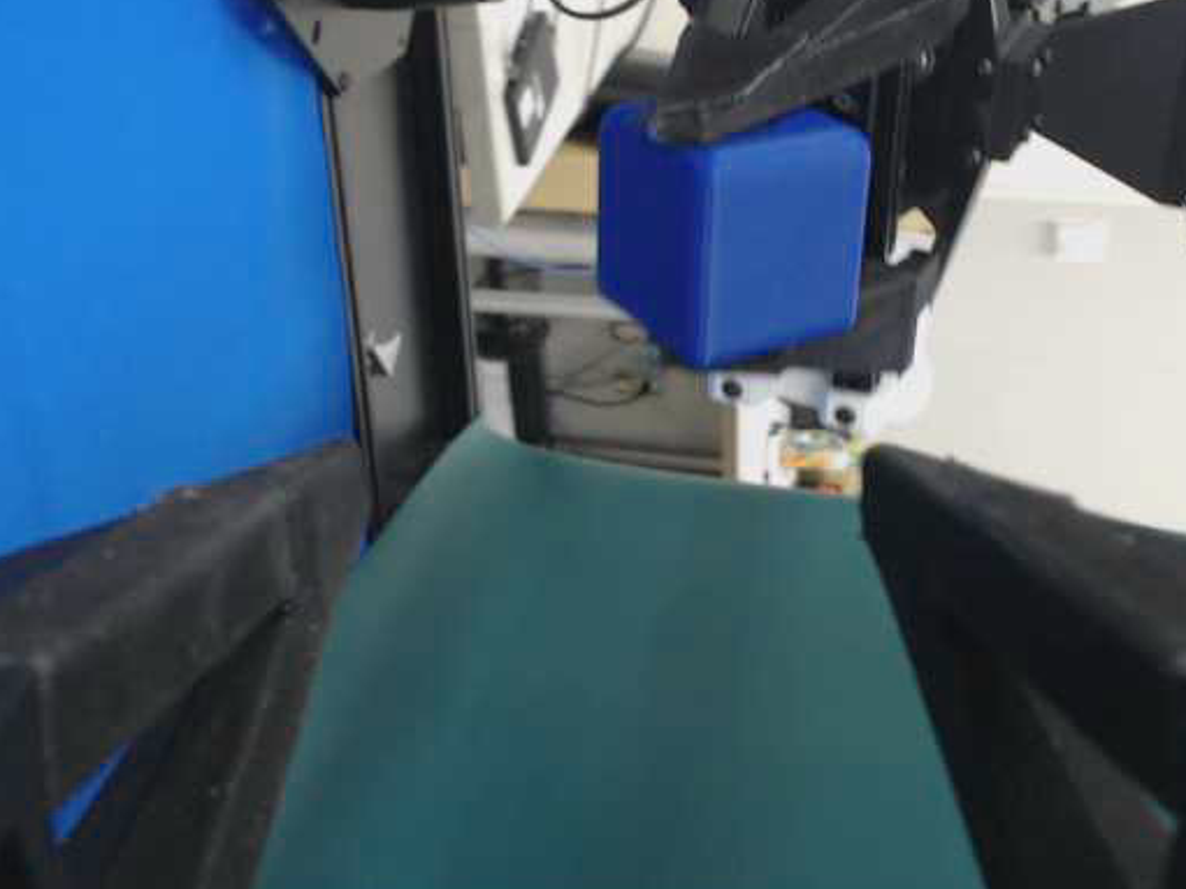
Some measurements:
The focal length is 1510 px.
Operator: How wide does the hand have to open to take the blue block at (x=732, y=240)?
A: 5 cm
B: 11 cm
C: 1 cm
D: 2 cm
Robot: A: 5 cm
